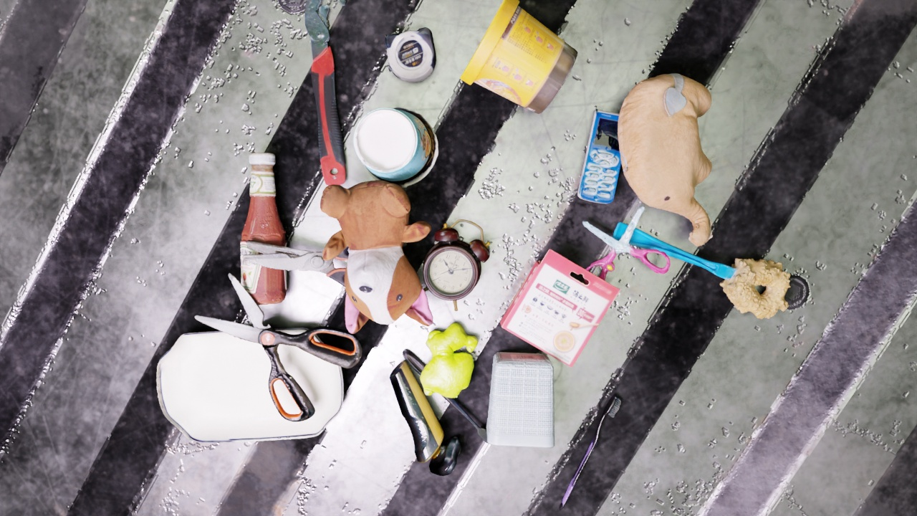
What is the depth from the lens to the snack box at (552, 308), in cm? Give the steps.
Edge pixels: (584, 268), (535, 347)
Physical size across the view ~ 12.9 cm
Size in the image = sqrt((584 - 535)**2 + (347 - 268)**2) = 93 px
Focal length ~ 660 px
Depth = focal length * physical size / size in the image = 660 * 12.9 / 93 = 91.5 cm
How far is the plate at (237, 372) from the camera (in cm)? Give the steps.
Edge pixels: (157, 386), (344, 386)
Physical size across the view ~ 26.7 cm
Size in the image = 344 - 157 = 187 px
Depth = focal length * physical size / size in the image = 660 * 26.7 / 187 = 94.2 cm
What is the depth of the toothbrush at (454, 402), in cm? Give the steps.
Edge pixels: (403, 352), (486, 438)
Physical size across the view ~ 17.1 cm
Size in the image = sqrt((486 - 403)**2 + (438 - 352)**2) = 120 px
Depth = focal length * physical size / size in the image = 660 * 17.1 / 120 = 94.1 cm
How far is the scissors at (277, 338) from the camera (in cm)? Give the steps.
Edge pixels: (195, 315), (311, 417)
Physical size across the view ~ 20.9 cm
Size in the image = sqrt((311 - 195)**2 + (417 - 315)**2) = 154 px
Depth = focal length * physical size / size in the image = 660 * 20.9 / 154 = 89.6 cm
